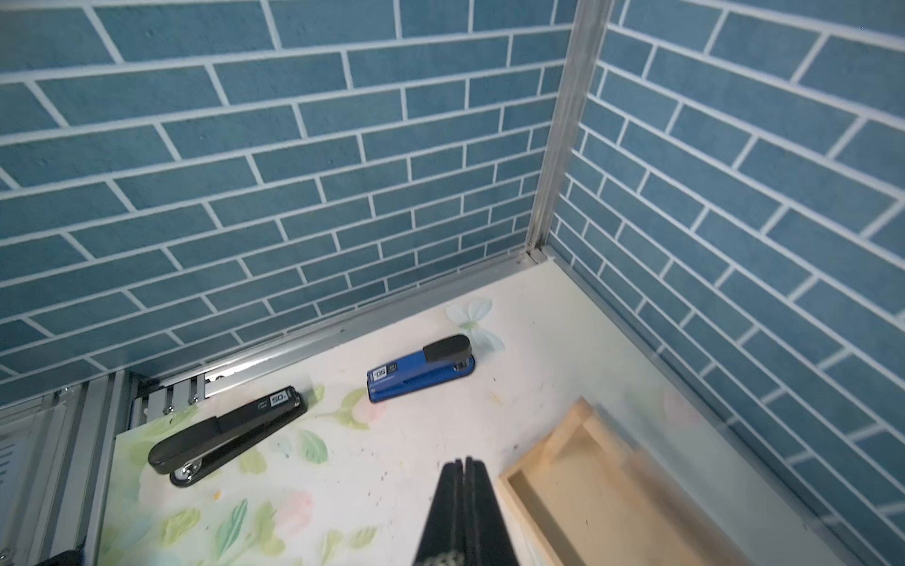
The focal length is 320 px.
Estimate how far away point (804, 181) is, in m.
0.31
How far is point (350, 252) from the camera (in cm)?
51.1
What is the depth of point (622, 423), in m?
0.44
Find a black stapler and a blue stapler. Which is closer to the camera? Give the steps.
Black stapler: at (202, 446), depth ≈ 35.8 cm
Blue stapler: at (444, 360), depth ≈ 43.7 cm
Comparison: 35.8 < 43.7
Answer: black stapler
